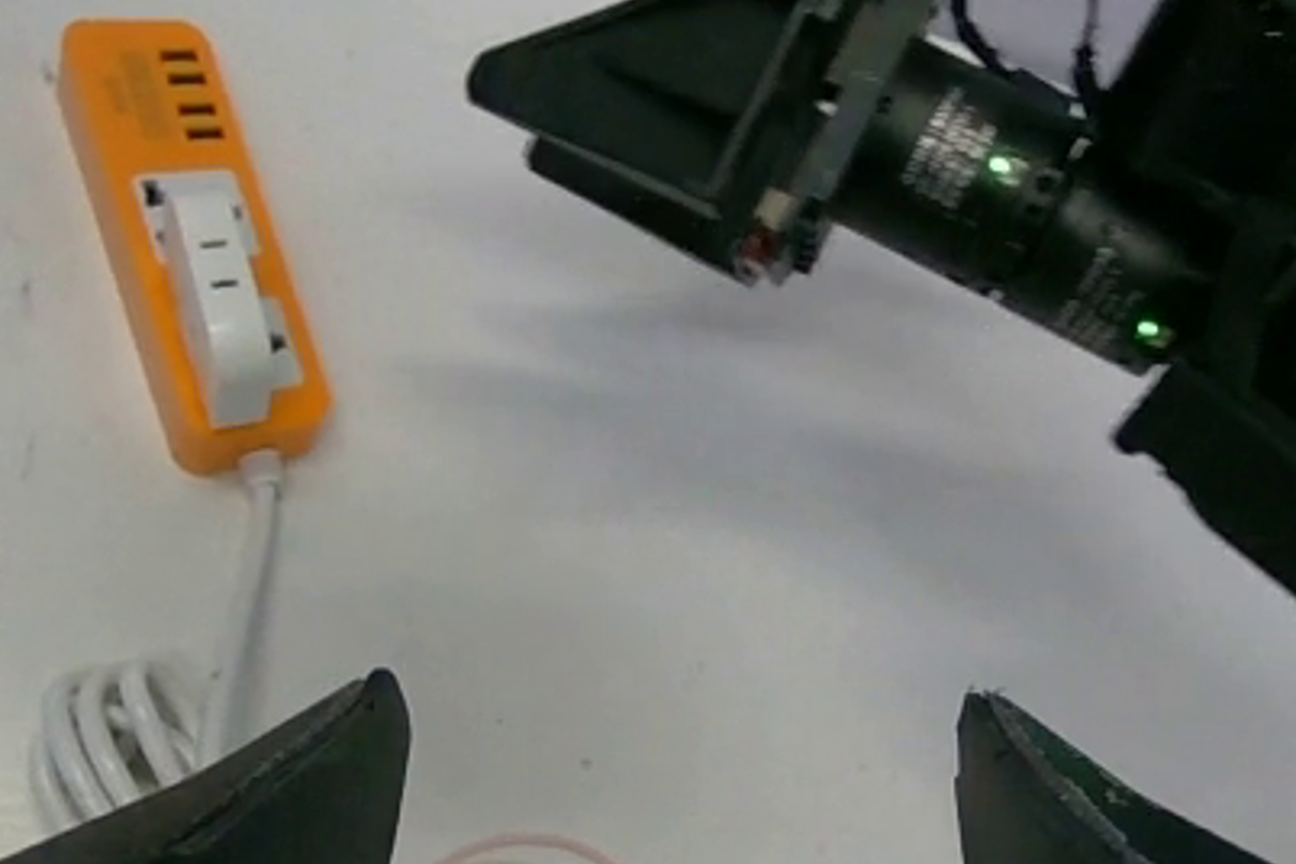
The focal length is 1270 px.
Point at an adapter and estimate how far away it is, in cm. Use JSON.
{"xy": [214, 314], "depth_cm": 39.2}
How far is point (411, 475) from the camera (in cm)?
46.7
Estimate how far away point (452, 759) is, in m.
0.442
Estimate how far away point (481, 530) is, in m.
0.474
